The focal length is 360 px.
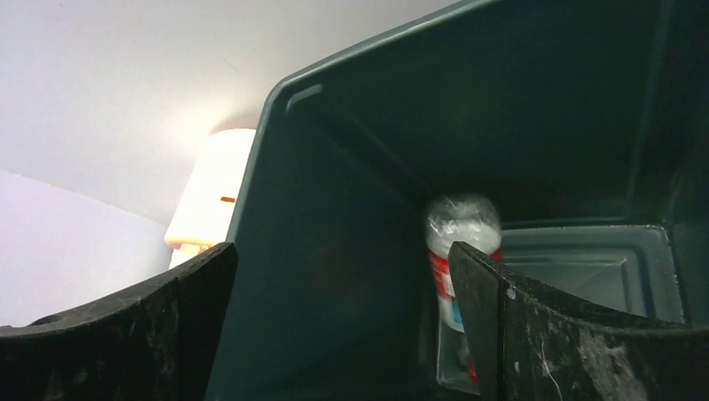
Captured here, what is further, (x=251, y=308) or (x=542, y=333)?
(x=251, y=308)

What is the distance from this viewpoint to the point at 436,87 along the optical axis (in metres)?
0.28

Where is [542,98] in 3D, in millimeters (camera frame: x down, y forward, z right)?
(-78, 266, 137)

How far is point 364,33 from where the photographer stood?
37.1 cm

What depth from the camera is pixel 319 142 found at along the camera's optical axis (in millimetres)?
332

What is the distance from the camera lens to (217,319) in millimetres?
128

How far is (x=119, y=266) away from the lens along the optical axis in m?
0.88

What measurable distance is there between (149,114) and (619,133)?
1.884 feet

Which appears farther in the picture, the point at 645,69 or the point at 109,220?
the point at 109,220

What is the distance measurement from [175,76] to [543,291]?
0.49 meters

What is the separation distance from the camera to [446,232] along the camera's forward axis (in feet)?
1.22

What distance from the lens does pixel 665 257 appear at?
382mm

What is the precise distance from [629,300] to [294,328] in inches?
14.19

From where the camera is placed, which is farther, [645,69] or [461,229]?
[461,229]

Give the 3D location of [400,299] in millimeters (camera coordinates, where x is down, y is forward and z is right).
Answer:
(113, 425, 50)

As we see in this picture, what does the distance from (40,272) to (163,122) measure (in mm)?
508

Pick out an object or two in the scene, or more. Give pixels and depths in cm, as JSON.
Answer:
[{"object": "bin", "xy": [351, 192], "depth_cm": 36.5}, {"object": "bottle", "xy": [462, 225], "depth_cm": 36.7}]

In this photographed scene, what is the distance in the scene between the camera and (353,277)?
0.36m
